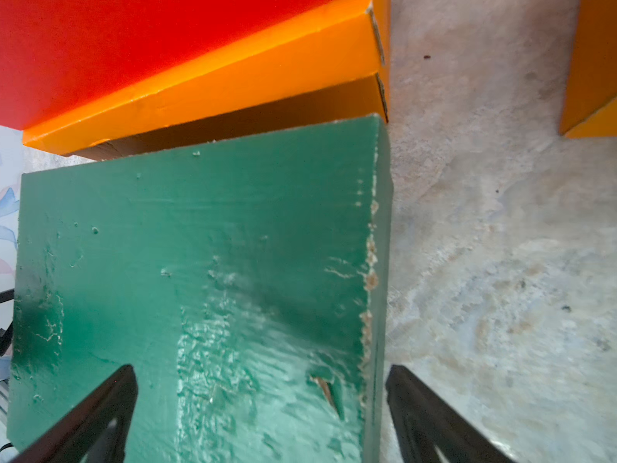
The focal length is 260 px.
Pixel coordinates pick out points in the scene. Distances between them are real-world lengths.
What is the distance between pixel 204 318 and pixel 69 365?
14.8 centimetres

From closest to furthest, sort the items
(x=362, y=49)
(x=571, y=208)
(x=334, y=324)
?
1. (x=334, y=324)
2. (x=362, y=49)
3. (x=571, y=208)

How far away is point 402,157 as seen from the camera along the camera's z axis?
0.210m

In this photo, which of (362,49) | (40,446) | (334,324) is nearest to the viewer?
(40,446)

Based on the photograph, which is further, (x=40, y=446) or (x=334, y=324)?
(x=334, y=324)

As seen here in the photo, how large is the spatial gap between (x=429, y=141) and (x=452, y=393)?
165 millimetres

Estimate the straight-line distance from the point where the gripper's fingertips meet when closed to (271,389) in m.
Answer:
0.018

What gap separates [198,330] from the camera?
12.4cm

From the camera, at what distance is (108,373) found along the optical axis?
0.498 ft

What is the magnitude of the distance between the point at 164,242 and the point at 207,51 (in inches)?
3.92

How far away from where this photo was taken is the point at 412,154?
0.681 feet

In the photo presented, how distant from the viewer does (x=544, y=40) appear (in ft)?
0.604

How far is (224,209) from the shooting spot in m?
0.121

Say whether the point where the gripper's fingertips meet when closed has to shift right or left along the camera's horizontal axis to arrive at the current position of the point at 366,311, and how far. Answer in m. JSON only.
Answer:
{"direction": "right", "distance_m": 0.034}

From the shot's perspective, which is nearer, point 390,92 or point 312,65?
point 312,65

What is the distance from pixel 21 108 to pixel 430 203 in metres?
0.331

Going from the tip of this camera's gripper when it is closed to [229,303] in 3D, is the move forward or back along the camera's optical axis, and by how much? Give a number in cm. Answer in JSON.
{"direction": "forward", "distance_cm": 2.4}

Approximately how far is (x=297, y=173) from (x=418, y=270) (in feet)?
0.446

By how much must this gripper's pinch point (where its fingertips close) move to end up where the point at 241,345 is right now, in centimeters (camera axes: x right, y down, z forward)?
(-1.6, -0.2, 2.0)

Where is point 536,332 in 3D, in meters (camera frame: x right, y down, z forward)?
(0.135, 0.057, 0.181)

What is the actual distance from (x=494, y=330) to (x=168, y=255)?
0.208m

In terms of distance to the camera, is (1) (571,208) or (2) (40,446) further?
(1) (571,208)

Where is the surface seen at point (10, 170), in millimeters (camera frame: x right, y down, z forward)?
(-699, -135, 506)

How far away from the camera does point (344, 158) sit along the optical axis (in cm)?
10.2

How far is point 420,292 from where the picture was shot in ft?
0.665

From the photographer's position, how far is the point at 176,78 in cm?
14.4

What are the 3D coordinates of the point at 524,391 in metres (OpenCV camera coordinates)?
(0.129, 0.091, 0.182)
